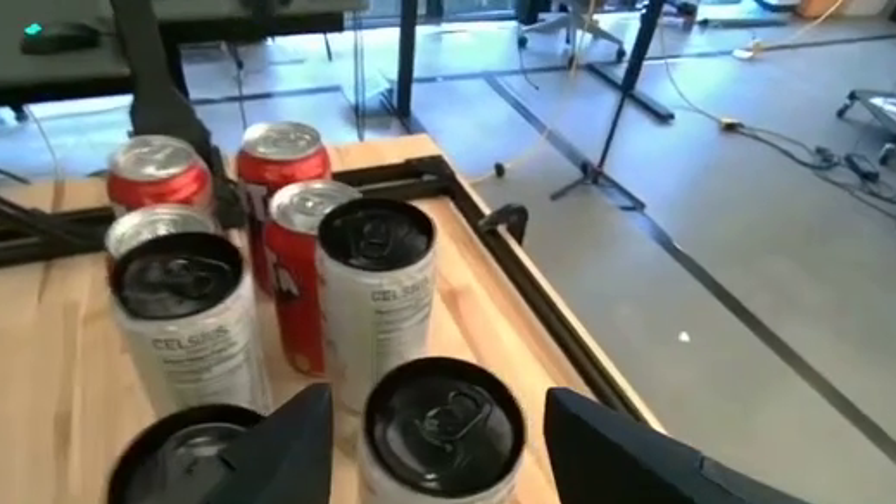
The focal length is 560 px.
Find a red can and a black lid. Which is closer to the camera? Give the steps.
Red can: at (308, 199), depth ≈ 32.9 cm
Black lid: at (442, 415), depth ≈ 18.6 cm
Compare the depths: 18.6 < 32.9
Closer: black lid
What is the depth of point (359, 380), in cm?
28.7
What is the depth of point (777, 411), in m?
1.637
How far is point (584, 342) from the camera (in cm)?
60.8
